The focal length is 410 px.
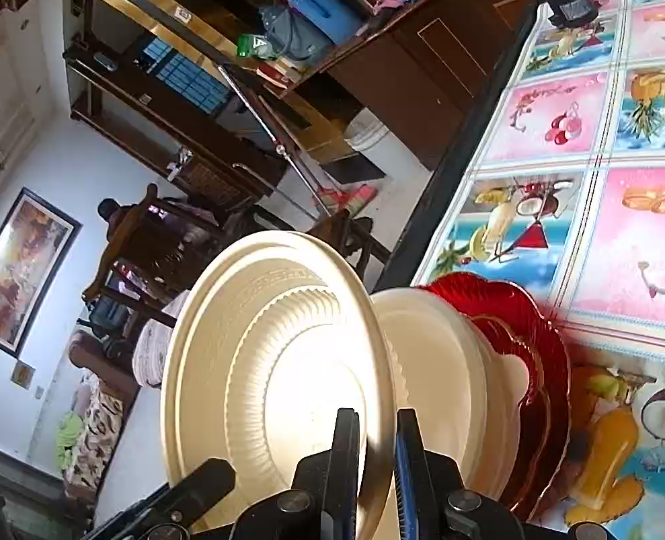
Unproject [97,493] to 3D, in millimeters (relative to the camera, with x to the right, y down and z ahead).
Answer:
(-2680, 2340, 3561)

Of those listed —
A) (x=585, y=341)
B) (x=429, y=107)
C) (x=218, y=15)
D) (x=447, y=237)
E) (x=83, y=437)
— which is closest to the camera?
(x=585, y=341)

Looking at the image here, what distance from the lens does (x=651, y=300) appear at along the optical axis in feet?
0.630

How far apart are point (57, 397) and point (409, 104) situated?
4735mm

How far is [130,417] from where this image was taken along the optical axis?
3.752 metres

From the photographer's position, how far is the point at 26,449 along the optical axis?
145.10 inches

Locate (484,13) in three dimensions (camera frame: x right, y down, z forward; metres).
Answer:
(0.481, -0.890, 1.146)

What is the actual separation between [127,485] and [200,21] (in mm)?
3473

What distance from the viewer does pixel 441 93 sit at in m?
1.422

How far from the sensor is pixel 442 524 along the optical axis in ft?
0.224

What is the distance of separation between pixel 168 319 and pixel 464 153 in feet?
3.141

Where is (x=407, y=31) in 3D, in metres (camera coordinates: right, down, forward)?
(0.239, -0.844, 1.264)

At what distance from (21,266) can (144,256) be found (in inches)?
160.22

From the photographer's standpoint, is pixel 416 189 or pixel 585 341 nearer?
pixel 585 341

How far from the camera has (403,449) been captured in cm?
9.2

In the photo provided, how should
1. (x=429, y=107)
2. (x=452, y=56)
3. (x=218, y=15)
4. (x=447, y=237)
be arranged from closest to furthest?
(x=447, y=237) < (x=452, y=56) < (x=429, y=107) < (x=218, y=15)

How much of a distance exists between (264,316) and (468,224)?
0.770 ft

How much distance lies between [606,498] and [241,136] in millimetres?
4113

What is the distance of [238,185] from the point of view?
12.230 ft

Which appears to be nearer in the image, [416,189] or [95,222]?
[416,189]

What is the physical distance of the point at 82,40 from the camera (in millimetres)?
2707

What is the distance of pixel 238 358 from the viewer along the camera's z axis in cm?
20.4

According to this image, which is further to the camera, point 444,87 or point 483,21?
point 444,87
